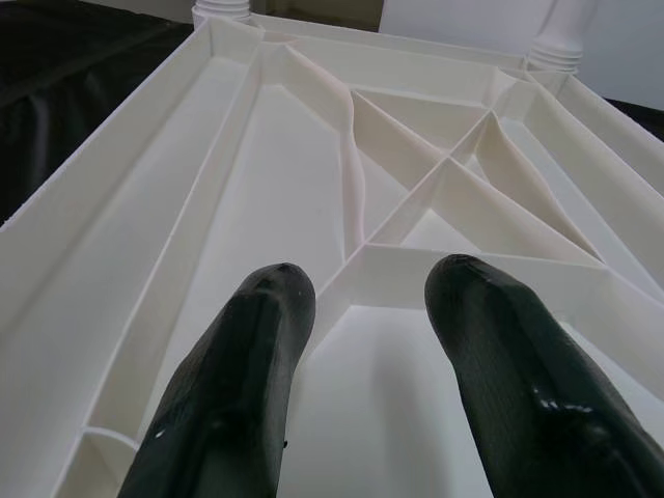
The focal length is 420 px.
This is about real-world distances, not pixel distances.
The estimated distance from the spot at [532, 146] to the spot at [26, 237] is 309 millimetres.
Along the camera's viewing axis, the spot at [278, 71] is 305 millimetres out.
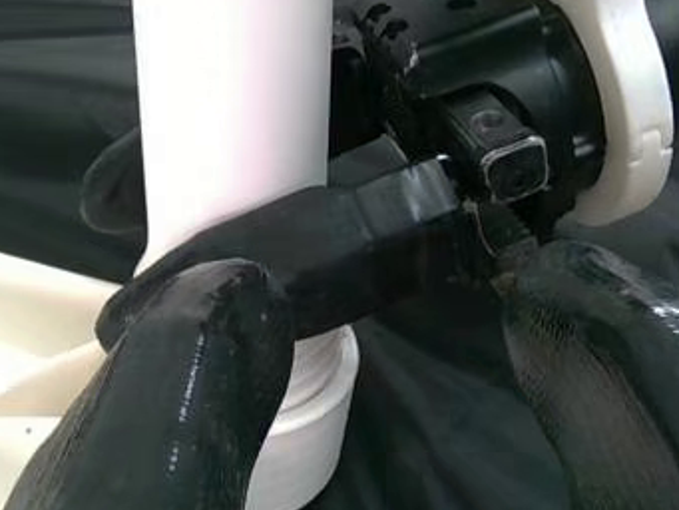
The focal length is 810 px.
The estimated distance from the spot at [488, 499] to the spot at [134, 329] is 153 millimetres.
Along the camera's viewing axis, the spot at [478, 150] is 139 millimetres out.
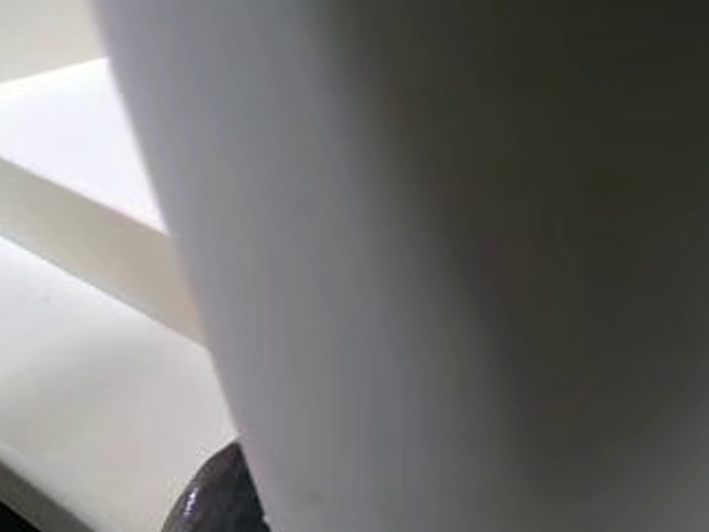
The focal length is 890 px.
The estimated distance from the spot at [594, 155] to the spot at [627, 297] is 9 millimetres.
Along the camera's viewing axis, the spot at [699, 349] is 48 millimetres out.
